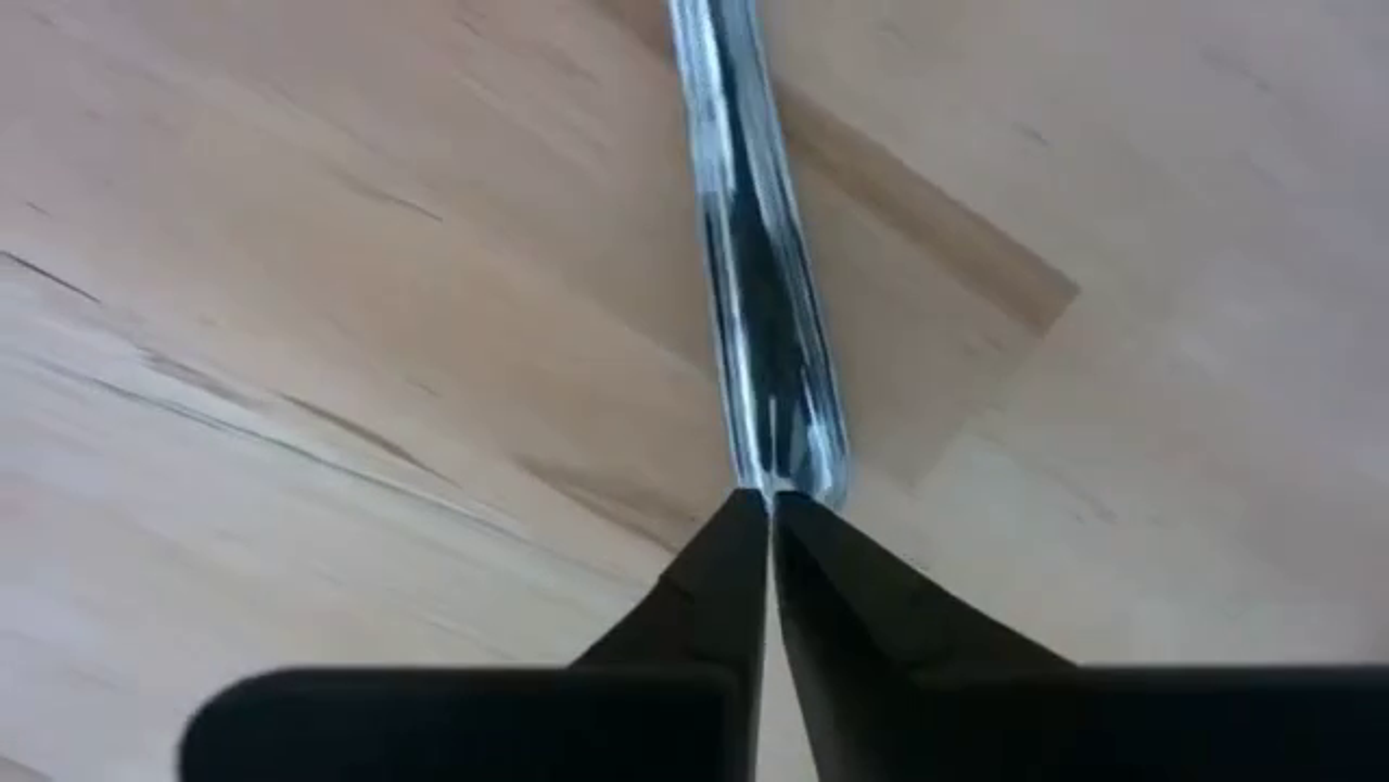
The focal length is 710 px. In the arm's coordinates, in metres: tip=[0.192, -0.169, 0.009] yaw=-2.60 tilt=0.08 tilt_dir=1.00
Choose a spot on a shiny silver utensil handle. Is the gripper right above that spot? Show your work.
Shiny silver utensil handle: pixel (756, 283)
Where the gripper would land: (765, 464)
Gap right in the picture ≈ -0.002 m
Gap up in the picture ≈ 0.033 m
Picture right, in the arm's axes = (cos(yaw), sin(yaw)) = (cos(-2.60), sin(-2.60)) = (-0.857, -0.516)
Picture up, in the arm's axes = (-sin(yaw), cos(yaw)) = (0.516, -0.857)
Move = gap right * picture right + gap up * picture up = -0.002 * (-0.857, -0.516) + 0.033 * (0.516, -0.857) = (0.019, -0.027) m
Goal = tip + move = (0.192, -0.169) + (0.019, -0.027) = (0.211, -0.196) m
Length of the move = sqrt(0.019^2 + (-0.027)^2) = 0.033 m
Lined up (within 0.02 m)? 0.033 >= 0.02, so no
